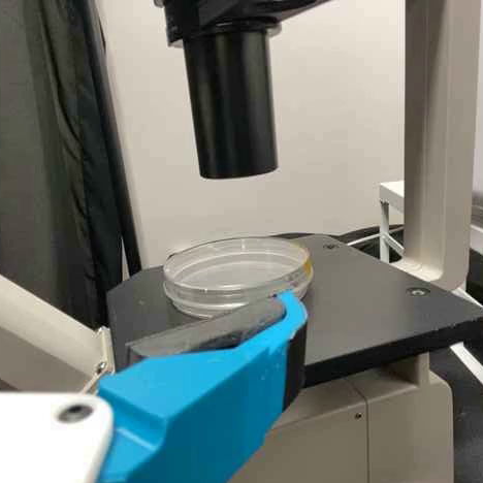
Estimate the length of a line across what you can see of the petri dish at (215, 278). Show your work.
Actual size ≈ 8.7 cm
Opposite edges: (164, 289), (309, 258)
Size in the image = sqrt((309 - 164)^2 + (289 - 258)^2) = 148 px
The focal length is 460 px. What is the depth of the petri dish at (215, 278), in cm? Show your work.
Depth = focal length * actual size / size in the image = 460 * 8.7 / 148 = 27.0 cm
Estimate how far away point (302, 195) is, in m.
1.005
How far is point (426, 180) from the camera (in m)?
0.301
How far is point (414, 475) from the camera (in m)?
0.289
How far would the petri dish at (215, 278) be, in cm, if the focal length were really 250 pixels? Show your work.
Depth = focal length * actual size / size in the image = 250 * 8.7 / 148 = 14.7 cm
